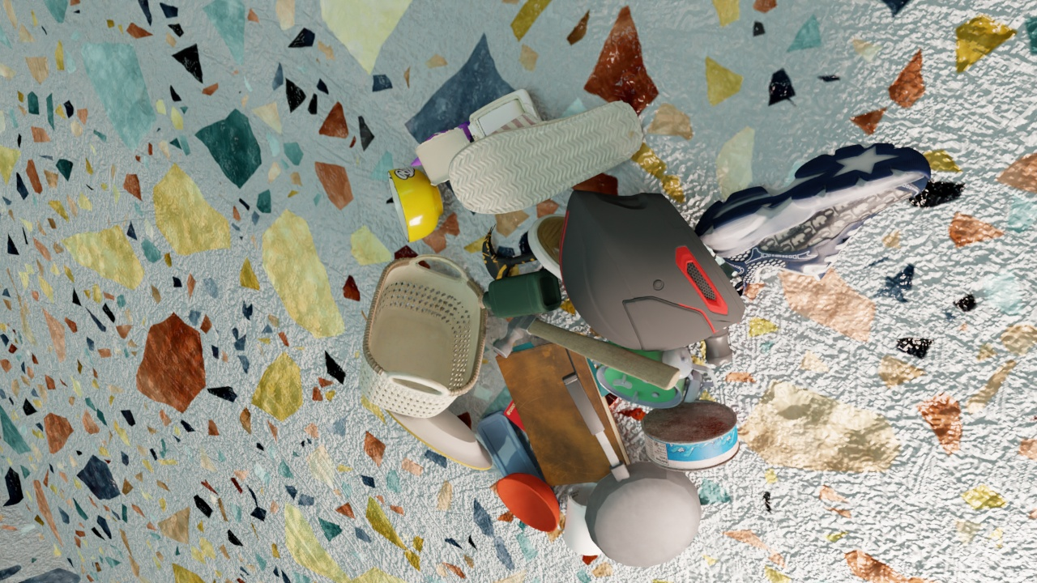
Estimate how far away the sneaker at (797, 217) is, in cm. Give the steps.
Edges: (716, 255), (929, 163)
Real span across the view ≈ 27.5 cm
Span in the image = √((929 - 716)² + (255 - 163)²) = 232 px
Focal length ≈ 740 px
Depth = focal length · real span / span in the image = 740 · 27.5 / 232 = 87.7 cm
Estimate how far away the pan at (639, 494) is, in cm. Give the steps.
Edges: (562, 381), (700, 510)
Real span across the view ≈ 27.6 cm
Span in the image = √((700 - 562)² + (510 - 381)²) = 189 px
Depth = focal length · real span / span in the image = 740 · 27.6 / 189 = 108.1 cm
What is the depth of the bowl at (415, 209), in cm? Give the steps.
Edges: (401, 168), (423, 238)
Real span across the view ≈ 11.7 cm
Span in the image = √((423 - 401)² + (238 - 168)²) = 73 px
Depth = focal length · real span / span in the image = 740 · 11.7 / 73 = 118.6 cm
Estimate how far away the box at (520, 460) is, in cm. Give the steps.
Edges: (501, 411), (552, 499)
Real span across the view ≈ 17.7 cm
Span in the image = √((552 - 501)² + (499 - 411)²) = 102 px
Depth = focal length · real span / span in the image = 740 · 17.7 / 102 = 128.4 cm
